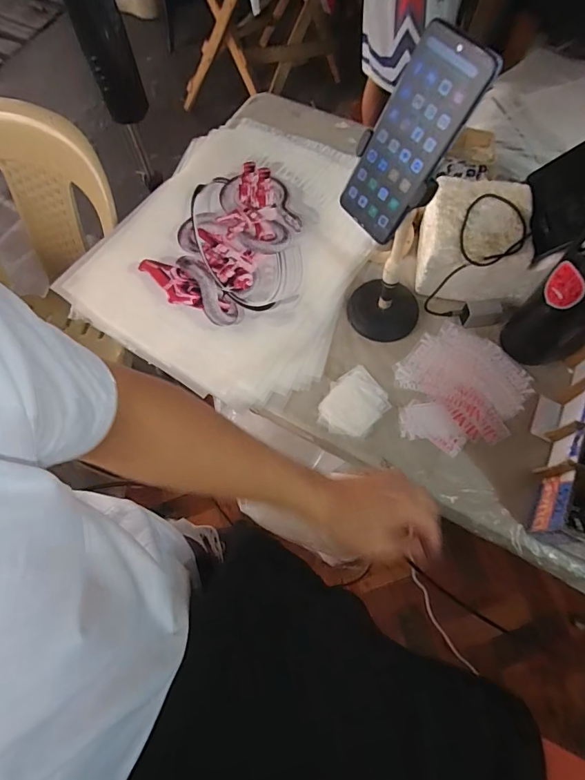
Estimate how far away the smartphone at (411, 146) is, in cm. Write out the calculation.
Edges: (469, 37), (363, 230)
Real span parallel to the image plane ≈ 19.6 cm
Apparent span = √((469 − 363)² + (230 − 37)²) = 220 px
Focal length ≈ 430 px
Depth = focal length × real span ÷ apparent span = 430 × 19.6 ÷ 220 = 38.3 cm
